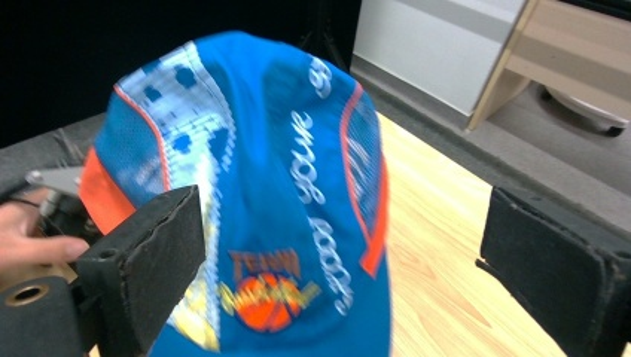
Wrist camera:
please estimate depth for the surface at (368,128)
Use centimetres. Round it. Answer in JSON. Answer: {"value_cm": 19}
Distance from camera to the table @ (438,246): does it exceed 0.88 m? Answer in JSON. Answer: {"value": false}
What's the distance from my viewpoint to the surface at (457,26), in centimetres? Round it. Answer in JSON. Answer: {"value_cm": 131}
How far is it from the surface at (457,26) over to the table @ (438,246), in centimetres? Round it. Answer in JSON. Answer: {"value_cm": 122}
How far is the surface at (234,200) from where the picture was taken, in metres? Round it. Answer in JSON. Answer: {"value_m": 0.15}
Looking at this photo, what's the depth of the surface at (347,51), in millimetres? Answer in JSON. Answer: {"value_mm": 1583}
